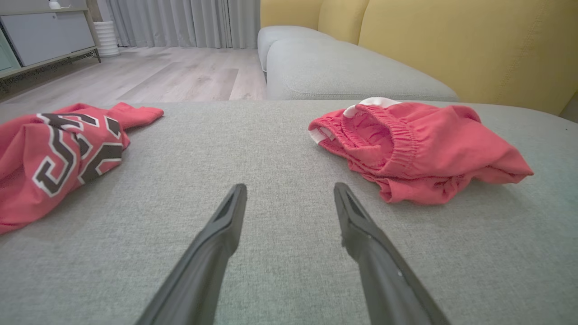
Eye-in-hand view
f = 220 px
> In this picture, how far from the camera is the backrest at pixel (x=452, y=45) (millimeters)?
Maybe 731mm.
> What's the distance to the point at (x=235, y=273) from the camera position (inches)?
About 5.5in.
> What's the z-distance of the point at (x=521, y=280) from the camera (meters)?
It's roughly 0.144m from the lens.
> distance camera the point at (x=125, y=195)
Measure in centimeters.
Approximately 18.5cm.
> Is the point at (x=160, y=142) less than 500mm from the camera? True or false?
True
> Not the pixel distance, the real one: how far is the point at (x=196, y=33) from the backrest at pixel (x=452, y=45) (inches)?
Looks like 132.1in.
